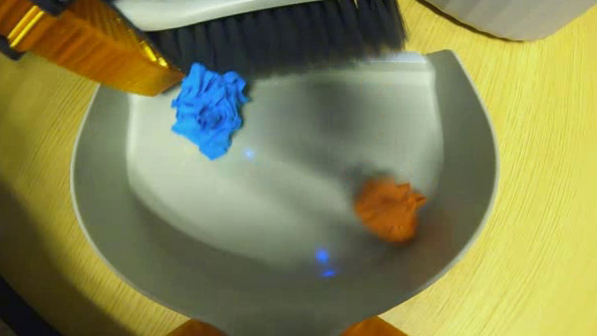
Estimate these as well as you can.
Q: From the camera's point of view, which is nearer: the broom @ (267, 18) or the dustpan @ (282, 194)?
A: The broom is the nearer one.
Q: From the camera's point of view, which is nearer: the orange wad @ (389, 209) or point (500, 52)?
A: The orange wad @ (389, 209) is the nearer one.
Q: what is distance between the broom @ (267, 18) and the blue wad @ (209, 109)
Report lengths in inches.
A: ~2.5 inches
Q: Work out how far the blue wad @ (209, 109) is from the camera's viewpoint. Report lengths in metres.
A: Looks like 0.165 metres.
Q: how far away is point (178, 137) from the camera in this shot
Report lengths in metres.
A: I'd say 0.175 metres.
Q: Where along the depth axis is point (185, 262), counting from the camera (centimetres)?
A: Its depth is about 14.7 centimetres.
